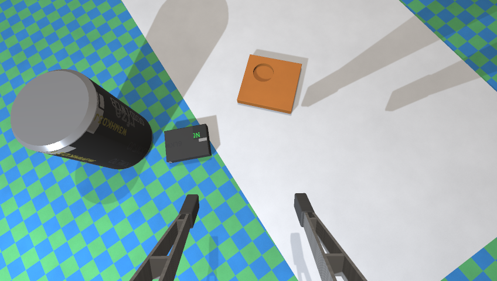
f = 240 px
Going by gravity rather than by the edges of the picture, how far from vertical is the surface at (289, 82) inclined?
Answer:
90 deg
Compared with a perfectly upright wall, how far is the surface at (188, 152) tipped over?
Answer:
90 deg
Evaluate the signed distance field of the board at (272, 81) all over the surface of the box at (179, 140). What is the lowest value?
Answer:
0.05m
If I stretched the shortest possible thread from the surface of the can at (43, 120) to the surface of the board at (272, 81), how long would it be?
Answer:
0.11m
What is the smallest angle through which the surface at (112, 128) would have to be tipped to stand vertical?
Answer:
0 deg
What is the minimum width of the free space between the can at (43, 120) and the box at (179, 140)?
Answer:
0.02m
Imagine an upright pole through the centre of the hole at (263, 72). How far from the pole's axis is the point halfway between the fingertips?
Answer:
0.16m
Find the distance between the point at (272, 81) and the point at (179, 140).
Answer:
0.13m
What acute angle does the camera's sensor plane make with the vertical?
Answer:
75 deg
